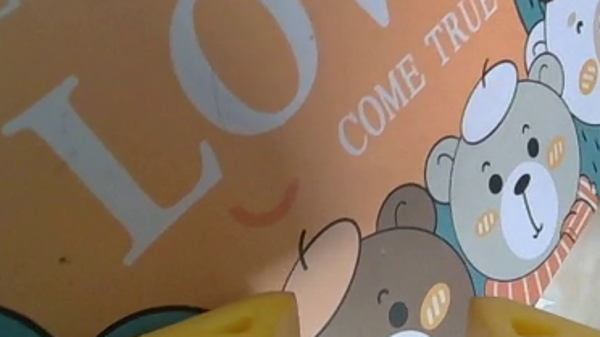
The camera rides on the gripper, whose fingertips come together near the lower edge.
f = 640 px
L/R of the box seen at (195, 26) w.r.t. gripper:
left
